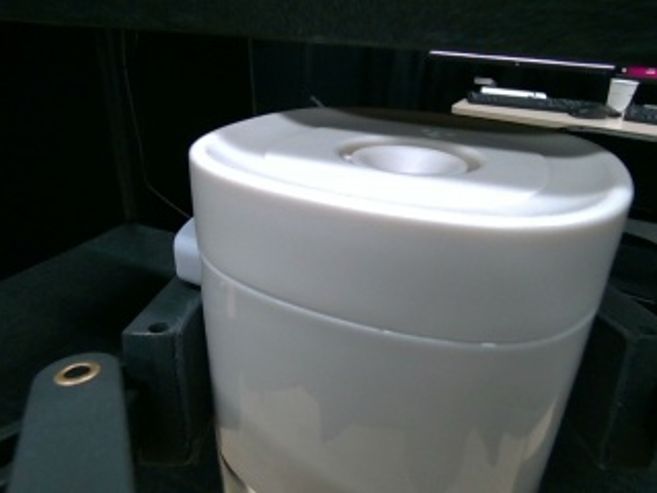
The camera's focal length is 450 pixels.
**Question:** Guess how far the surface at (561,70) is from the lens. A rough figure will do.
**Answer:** about 56 inches

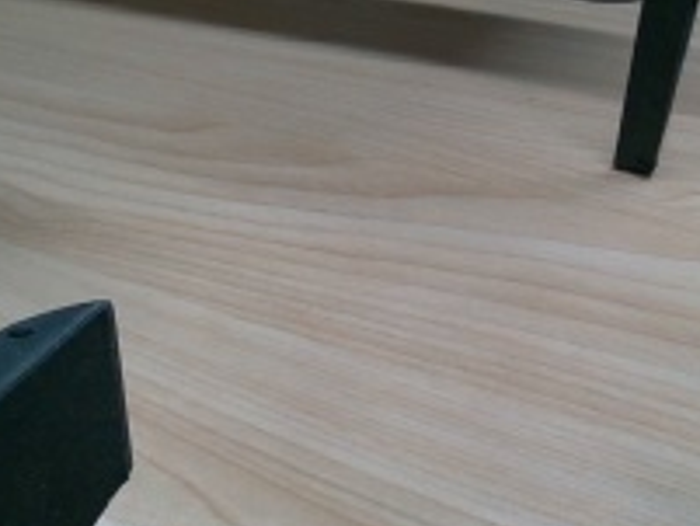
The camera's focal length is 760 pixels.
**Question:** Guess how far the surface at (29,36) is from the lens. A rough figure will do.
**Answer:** about 17 inches

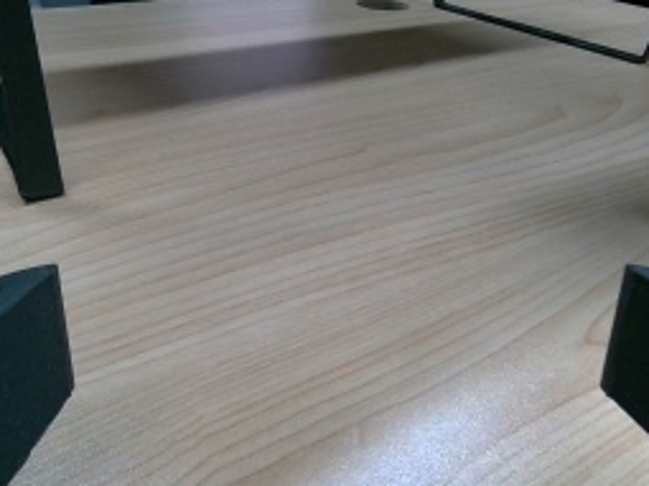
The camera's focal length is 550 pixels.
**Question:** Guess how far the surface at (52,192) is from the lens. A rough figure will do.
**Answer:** about 10 inches

